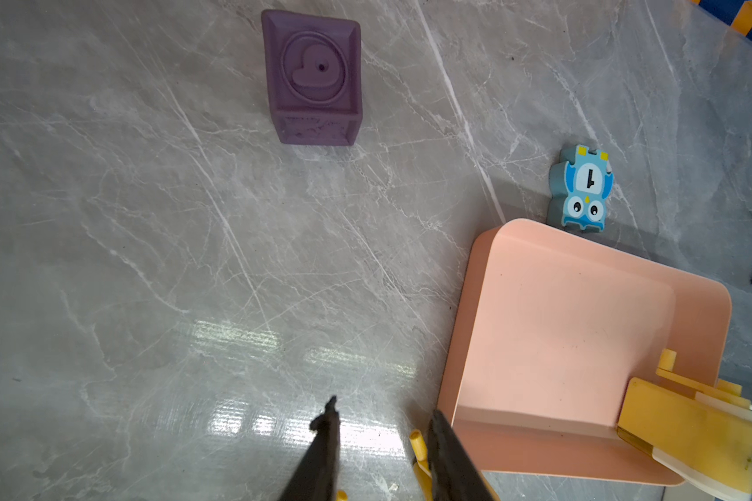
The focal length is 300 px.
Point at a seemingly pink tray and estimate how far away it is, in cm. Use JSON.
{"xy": [574, 312], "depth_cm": 29.0}
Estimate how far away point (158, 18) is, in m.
0.200
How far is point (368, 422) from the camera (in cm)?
24.9
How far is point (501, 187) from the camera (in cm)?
26.6
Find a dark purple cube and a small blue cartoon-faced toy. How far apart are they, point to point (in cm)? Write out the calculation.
Dark purple cube: pixel (313, 46), depth ~ 17.4 cm
Small blue cartoon-faced toy: pixel (579, 177), depth ~ 26.3 cm
Gap across the image ~ 22.1 cm
Depth gap = 26.3 - 17.4 = 8.9 cm
Total distance = sqrt(gap across the image**2 + depth gap**2) = sqrt(22.1**2 + 8.9**2) = 23.8 cm
